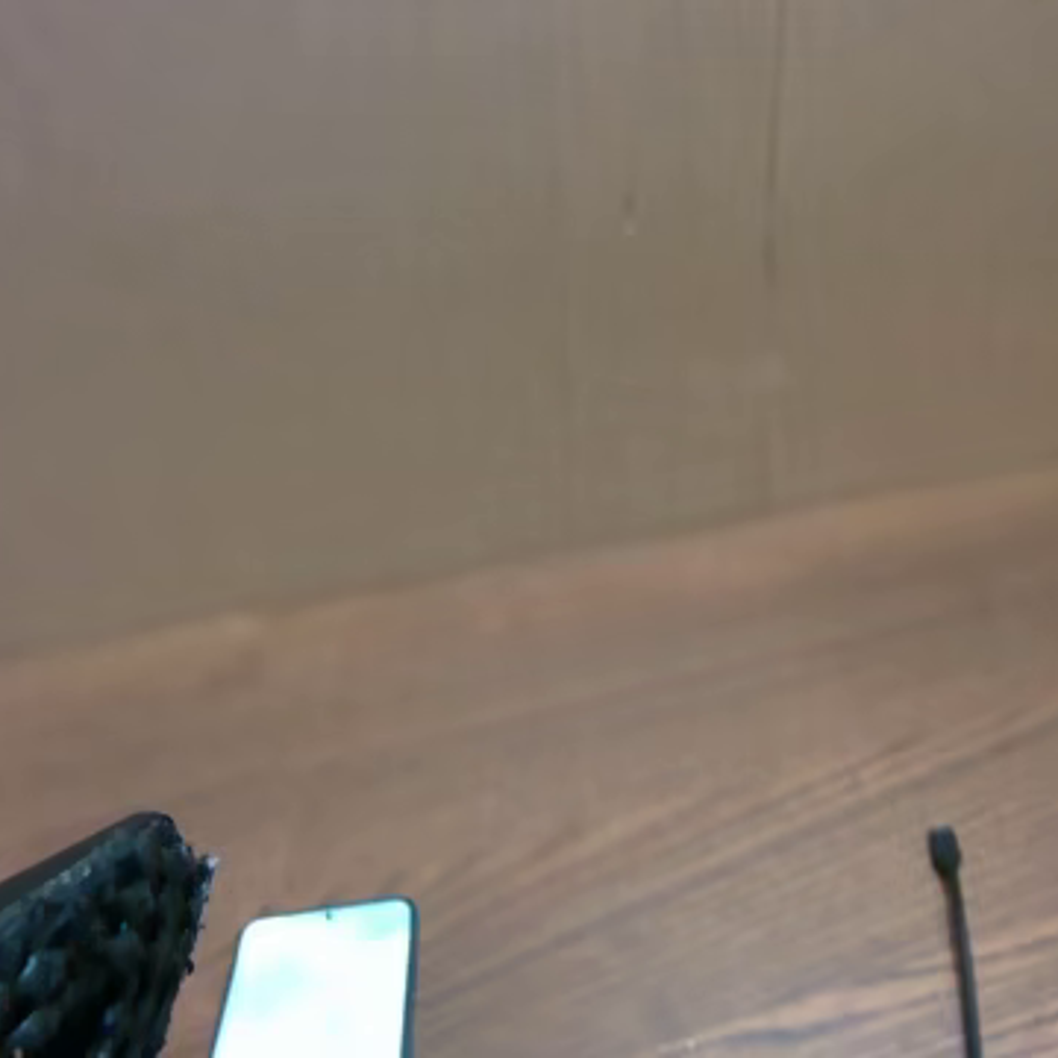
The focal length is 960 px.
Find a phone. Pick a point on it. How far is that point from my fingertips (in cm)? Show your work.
Where the fingertips would meet: at (648, 868), depth ~ 9.5 cm
Phone: at (318, 1000), depth ~ 38.3 cm
Ahead = object depth - fingertip depth = 38.3 - 9.5 = 28.8 cm
Right of the fingertips ~ -13.6 cm
Down from the fingertips ~ 15.6 cm
Distance = sqrt(ahead**2 + right**2 + down**2) = sqrt(28.8**2 + (-13.6)**2 + 15.6**2) = 35.5 cm
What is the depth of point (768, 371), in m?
0.685
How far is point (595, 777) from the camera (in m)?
0.497
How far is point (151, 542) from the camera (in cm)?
60.5
